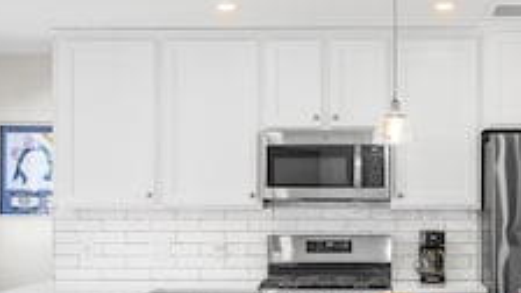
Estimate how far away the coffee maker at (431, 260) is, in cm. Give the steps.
Edge pixels: (431, 229), (431, 284)
Real size ≈ 32.7 cm
Apparent size = 284 - 229 = 55 px
Focal length ≈ 1160 px
Distance = focal length * real size / apparent size = 1160 * 32.7 / 55 = 689.7 cm
